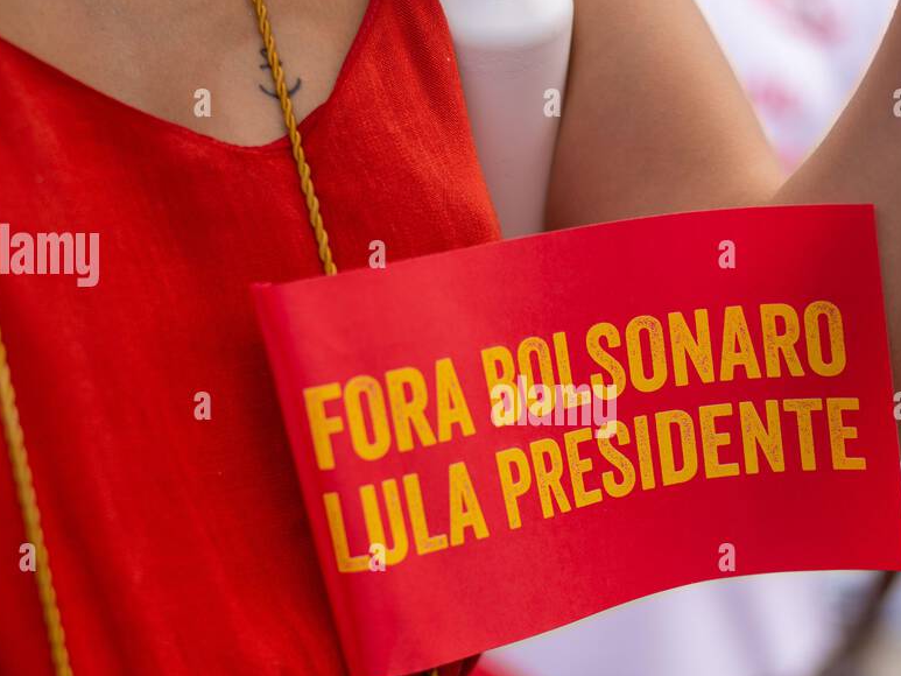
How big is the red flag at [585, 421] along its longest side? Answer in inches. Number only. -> 8.5
